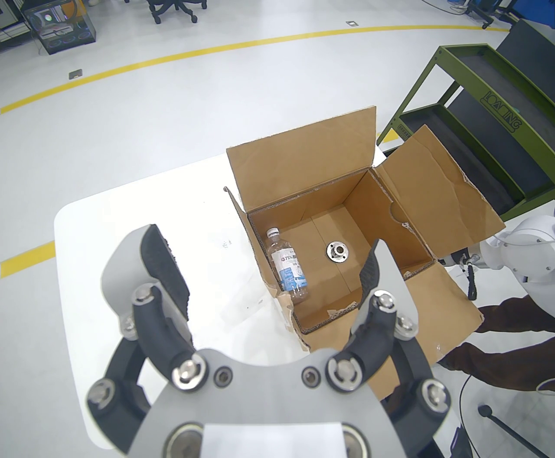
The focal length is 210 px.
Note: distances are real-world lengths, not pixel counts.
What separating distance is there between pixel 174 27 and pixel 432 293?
2926 millimetres

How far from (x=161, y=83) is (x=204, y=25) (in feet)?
3.308

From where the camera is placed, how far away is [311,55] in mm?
1913

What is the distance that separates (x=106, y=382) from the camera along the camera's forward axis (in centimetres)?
6.5

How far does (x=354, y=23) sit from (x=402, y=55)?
2.416 feet

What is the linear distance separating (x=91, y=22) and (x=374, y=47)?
2858mm

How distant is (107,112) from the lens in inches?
56.63

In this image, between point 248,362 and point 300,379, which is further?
point 248,362

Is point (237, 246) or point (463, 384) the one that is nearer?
point (237, 246)

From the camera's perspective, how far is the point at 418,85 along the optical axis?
0.837m

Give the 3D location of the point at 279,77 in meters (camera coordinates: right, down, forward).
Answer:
(0.082, -1.337, 1.744)

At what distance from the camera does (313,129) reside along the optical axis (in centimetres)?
35.9

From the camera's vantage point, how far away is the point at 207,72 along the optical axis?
168.9 centimetres

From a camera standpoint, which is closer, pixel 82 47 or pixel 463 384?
pixel 463 384

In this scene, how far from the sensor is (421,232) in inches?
16.73

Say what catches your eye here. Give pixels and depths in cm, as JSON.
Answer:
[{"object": "bottle", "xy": [288, 269], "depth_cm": 45.0}, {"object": "green metal cart", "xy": [472, 80], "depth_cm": 64.8}, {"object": "flange", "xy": [337, 252], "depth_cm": 53.5}]

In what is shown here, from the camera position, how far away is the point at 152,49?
175.5 centimetres

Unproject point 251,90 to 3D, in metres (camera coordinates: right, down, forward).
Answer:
(-0.149, -1.153, 1.650)
